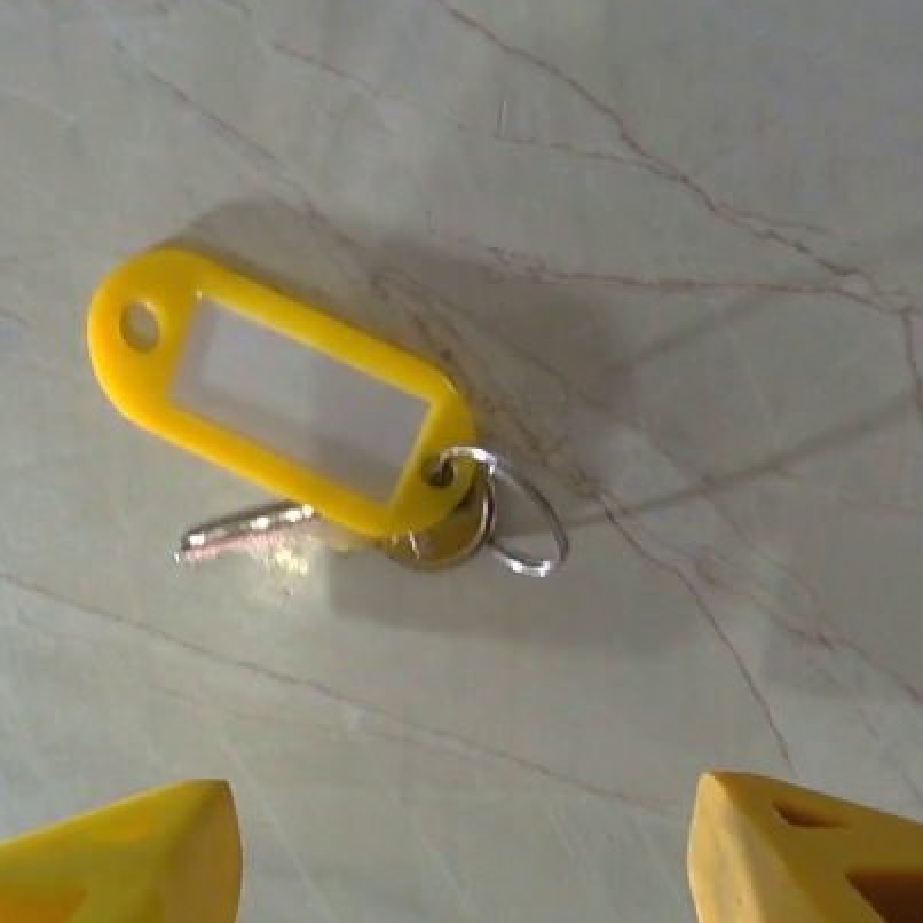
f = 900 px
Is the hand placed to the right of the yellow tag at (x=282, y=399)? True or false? True.
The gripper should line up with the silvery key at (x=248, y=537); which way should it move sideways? Left.
